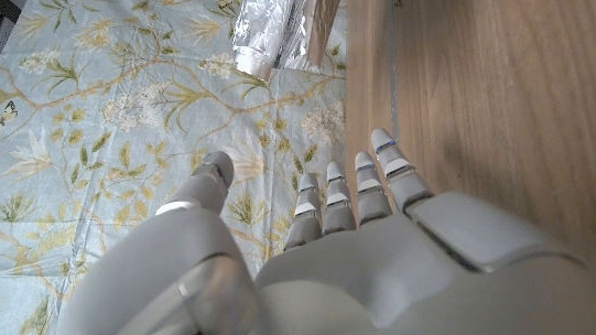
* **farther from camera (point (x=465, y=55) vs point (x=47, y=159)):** Point (x=47, y=159)
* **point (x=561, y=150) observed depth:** 0.126 metres
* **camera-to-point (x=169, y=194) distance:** 0.477 metres
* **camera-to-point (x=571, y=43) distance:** 0.125 metres
